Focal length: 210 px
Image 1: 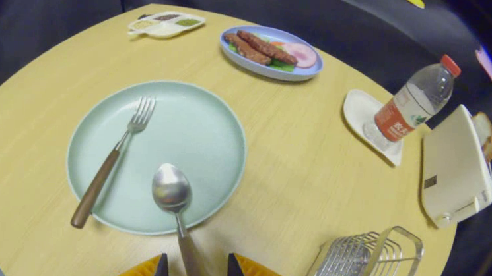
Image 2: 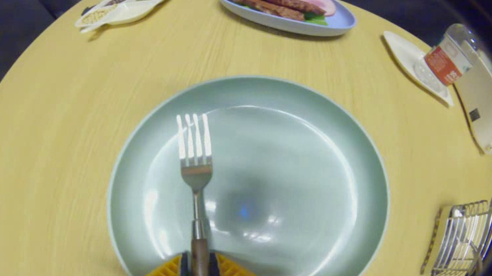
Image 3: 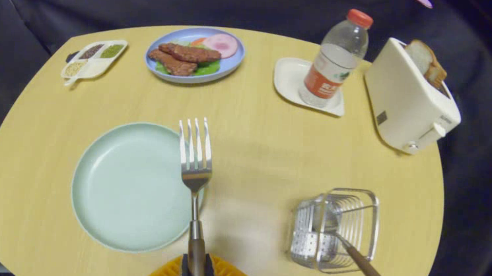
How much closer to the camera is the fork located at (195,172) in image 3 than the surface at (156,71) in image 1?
161 millimeters
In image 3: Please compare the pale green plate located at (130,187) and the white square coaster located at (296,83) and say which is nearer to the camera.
the pale green plate
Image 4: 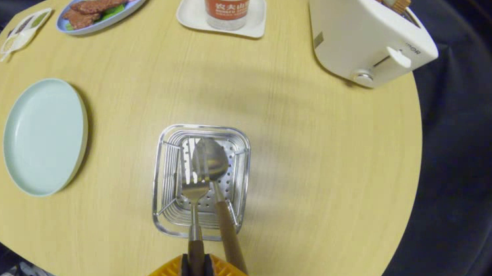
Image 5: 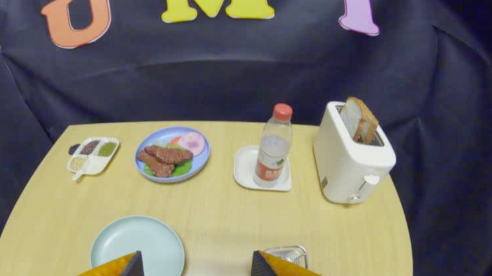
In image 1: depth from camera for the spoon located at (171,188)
186 millimeters
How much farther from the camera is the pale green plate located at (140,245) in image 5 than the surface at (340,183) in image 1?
78 millimeters
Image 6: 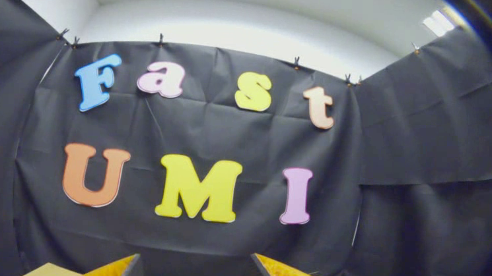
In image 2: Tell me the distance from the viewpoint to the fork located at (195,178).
147 millimeters
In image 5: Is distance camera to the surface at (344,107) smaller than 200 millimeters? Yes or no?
no
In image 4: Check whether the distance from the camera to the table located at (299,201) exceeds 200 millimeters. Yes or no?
yes
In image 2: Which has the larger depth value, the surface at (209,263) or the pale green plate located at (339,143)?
the pale green plate located at (339,143)
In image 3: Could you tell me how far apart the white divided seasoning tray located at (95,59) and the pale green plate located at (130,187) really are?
389 millimeters
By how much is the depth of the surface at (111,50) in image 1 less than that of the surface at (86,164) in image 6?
384 millimeters
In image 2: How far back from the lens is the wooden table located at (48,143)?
150 millimeters
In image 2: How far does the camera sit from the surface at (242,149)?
163 millimeters
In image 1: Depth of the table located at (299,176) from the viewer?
246 millimeters
